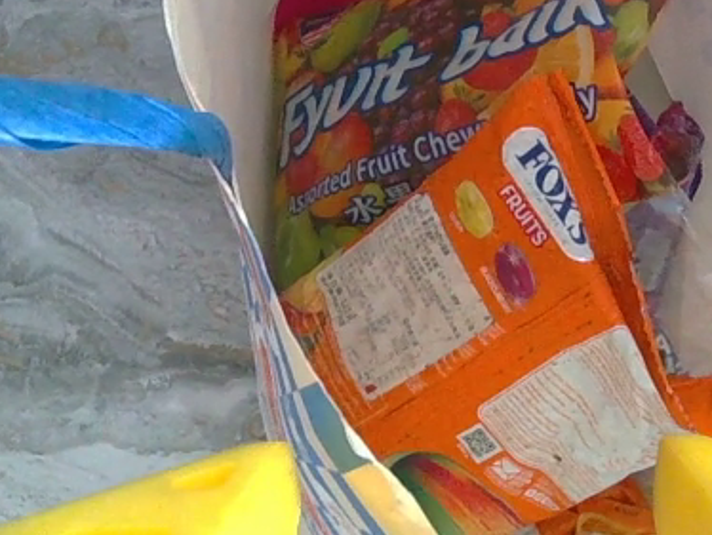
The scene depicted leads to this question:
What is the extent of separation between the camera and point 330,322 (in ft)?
0.894

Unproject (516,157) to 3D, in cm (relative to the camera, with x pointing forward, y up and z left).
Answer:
(21.7, 3.3, -4.8)

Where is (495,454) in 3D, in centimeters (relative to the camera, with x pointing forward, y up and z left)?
(25.0, -6.1, -4.7)

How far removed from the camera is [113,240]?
0.356 m

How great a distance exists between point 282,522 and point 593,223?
15.8 cm

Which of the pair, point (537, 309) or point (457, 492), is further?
point (457, 492)

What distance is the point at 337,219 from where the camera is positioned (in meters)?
0.288

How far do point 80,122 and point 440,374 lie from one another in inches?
7.41

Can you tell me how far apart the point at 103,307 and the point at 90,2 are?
14.7cm

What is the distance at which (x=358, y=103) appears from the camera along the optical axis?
0.287 m

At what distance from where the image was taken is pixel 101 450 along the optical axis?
34.2 cm

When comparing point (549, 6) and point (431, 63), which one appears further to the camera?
point (431, 63)

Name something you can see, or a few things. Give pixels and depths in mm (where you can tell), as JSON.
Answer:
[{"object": "orange-white packet", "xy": [492, 311], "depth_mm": 228}, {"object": "purple packet", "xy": [672, 149]}, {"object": "pink-edged candy bag", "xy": [415, 44], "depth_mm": 281}]

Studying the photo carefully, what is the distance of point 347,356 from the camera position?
26.7cm

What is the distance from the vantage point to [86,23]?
368mm

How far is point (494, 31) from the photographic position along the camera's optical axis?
0.840ft

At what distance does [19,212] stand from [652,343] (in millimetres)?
275

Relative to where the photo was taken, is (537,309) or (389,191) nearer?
(537,309)
